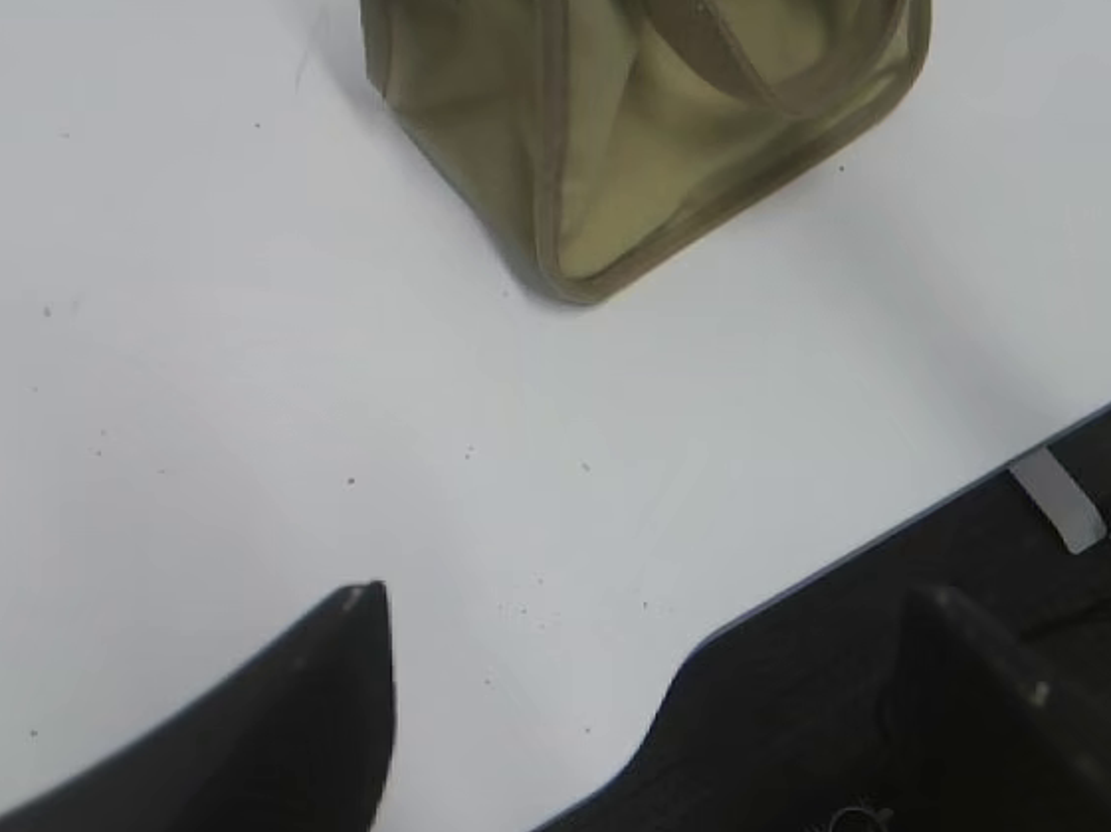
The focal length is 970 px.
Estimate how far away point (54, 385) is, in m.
0.39
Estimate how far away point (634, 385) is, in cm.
40.7
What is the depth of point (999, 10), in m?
0.54
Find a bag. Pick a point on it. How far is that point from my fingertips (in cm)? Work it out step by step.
Where the fingertips would meet: pixel (647, 663), depth: about 12.0 cm
Bag: pixel (612, 102), depth: about 35.2 cm
Ahead = object depth - fingertip depth = 35.2 - 12.0 = 23.2 cm
Right of the fingertips: about -0.8 cm
Down from the fingertips: about -14.0 cm
Distance = sqrt(ahead^2 + right^2 + down^2) = sqrt(23.2^2 + (-0.8)^2 + (-14.0)^2) = 27.1 cm
